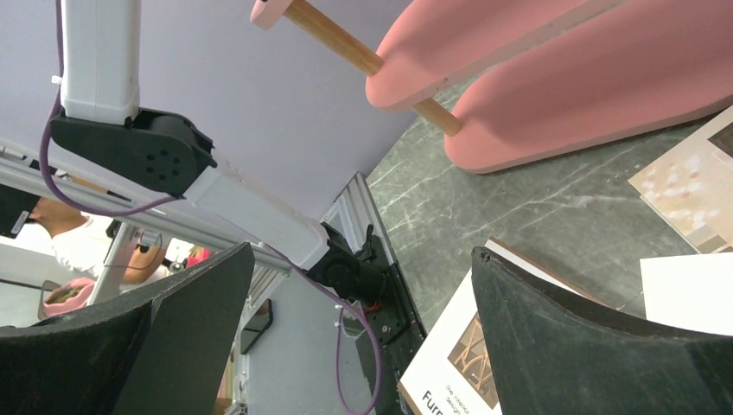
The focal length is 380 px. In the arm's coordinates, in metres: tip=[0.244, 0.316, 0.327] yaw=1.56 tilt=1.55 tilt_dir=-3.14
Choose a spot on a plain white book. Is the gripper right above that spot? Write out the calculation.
Plain white book: at (688, 280)
Where the gripper would land: (650, 382)
Error right in the picture ~ 0.070 m
Error up in the picture ~ 0.037 m
Picture right, in the arm's axes = (cos(yaw), sin(yaw)) = (cos(1.56), sin(1.56)) = (0.011, 1.000)
Picture up, in the arm's axes = (-sin(yaw), cos(yaw)) = (-1.000, 0.011)
Move = error right * picture right + error up * picture up = 0.070 * (0.011, 1.000) + 0.037 * (-1.000, 0.011) = (-0.036, 0.070) m
Target = tip + move = (0.244, 0.316) + (-0.036, 0.070) = (0.208, 0.386) m
Length of the move = sqrt((-0.036)**2 + 0.070**2) = 0.079 m
Lined up (within 0.02 m)? 0.079 >= 0.02, so no
